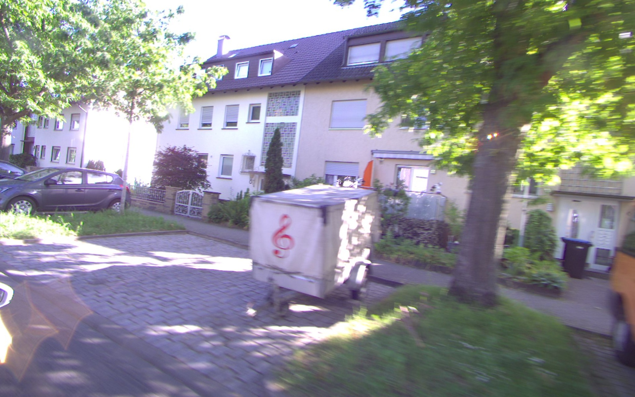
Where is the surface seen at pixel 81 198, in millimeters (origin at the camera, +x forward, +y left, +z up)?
(10017, 7302, 267)

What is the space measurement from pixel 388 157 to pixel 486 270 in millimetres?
9644

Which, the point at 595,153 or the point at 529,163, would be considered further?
the point at 529,163

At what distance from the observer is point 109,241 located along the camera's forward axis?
7.36 m

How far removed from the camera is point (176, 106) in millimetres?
9155

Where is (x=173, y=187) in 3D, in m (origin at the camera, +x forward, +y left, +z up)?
(15.05, 6.71, 0.89)

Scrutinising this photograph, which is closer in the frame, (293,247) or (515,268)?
(293,247)

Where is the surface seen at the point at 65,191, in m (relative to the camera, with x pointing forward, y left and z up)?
(9.63, 7.47, 0.45)

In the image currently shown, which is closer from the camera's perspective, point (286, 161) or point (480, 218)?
point (480, 218)

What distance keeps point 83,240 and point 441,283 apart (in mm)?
7750

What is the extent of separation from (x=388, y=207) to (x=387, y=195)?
1.23 m

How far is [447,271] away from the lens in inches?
305

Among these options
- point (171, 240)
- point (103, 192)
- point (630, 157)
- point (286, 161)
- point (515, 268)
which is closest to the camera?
point (630, 157)

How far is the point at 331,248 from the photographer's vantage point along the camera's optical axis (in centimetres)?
412

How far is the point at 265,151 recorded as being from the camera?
1762 centimetres

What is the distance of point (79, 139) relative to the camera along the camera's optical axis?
27564mm

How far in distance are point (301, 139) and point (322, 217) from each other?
41.5 ft

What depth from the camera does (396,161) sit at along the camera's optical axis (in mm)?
13673

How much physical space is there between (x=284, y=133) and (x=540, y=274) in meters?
12.8

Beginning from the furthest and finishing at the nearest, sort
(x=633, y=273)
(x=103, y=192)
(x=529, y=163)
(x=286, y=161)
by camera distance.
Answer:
1. (x=286, y=161)
2. (x=103, y=192)
3. (x=529, y=163)
4. (x=633, y=273)

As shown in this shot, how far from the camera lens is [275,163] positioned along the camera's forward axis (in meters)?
14.3

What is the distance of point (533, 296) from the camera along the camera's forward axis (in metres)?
6.49

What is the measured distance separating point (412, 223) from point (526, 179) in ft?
16.0
